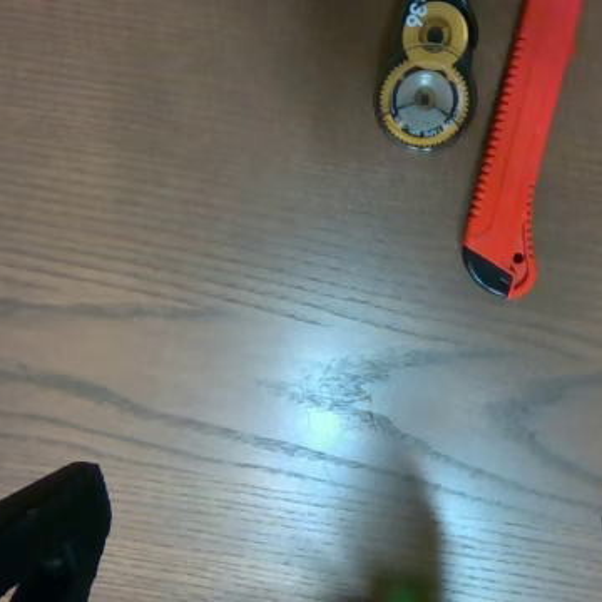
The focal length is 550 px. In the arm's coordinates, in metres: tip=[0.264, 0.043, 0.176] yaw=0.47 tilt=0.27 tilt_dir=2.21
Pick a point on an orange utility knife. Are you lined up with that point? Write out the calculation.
Orange utility knife: pixel (499, 241)
Going straight down, the gripper lands at: (366, 298)
Offset right in the image ≈ 0.062 m
Offset up in the image ≈ 0.031 m
Image right, in the arm's axes = (cos(yaw), sin(yaw)) = (cos(0.47), sin(0.47)) = (0.892, 0.453)
Image up, in the arm's axes = (-sin(yaw), cos(yaw)) = (-0.453, 0.892)
Move = offset right · image right + offset up · image up = 0.062 · (0.892, 0.453) + 0.031 · (-0.453, 0.892) = (0.041, 0.056) m
New position = tip + move = (0.264, 0.043) + (0.041, 0.056) = (0.305, 0.099) m
Length of the move = √(0.041² + 0.056²) = 0.069 m
Lined up (within 0.02 m)? 0.069 ≥ 0.02, so no
